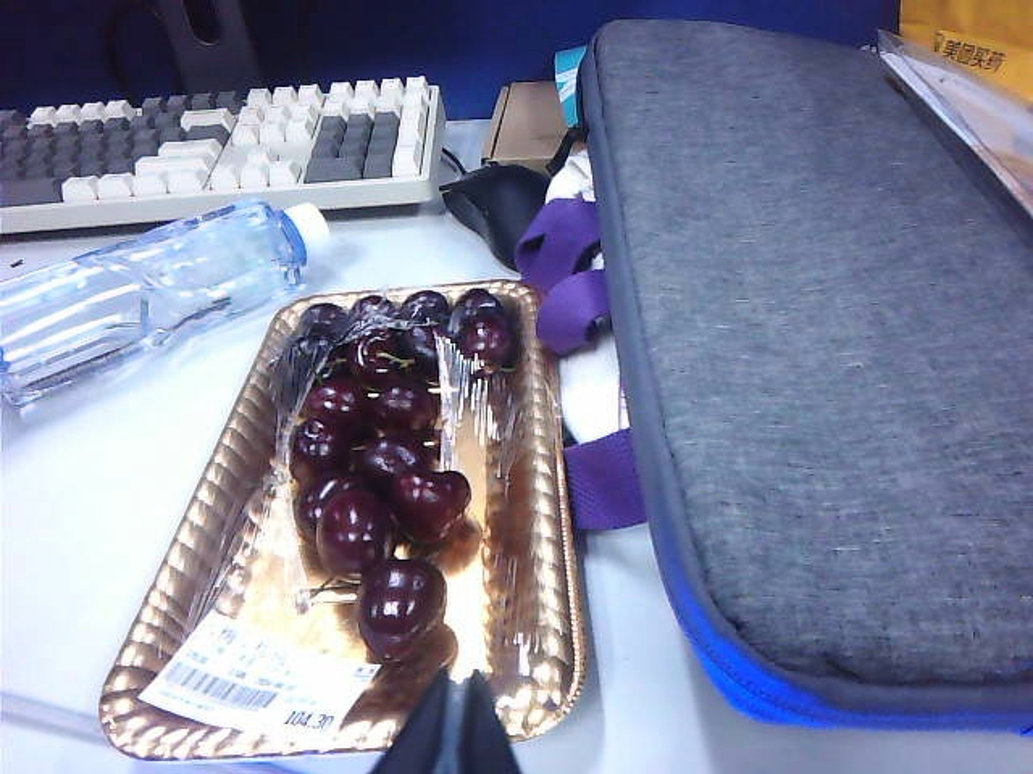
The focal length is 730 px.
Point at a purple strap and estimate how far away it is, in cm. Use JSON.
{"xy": [598, 481], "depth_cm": 26.7}
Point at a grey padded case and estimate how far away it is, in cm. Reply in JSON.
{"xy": [815, 345], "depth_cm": 24.3}
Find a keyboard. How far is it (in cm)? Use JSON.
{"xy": [212, 136], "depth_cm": 51.9}
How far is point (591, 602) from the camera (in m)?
0.26
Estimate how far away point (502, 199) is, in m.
0.43
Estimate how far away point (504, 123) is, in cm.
55.8
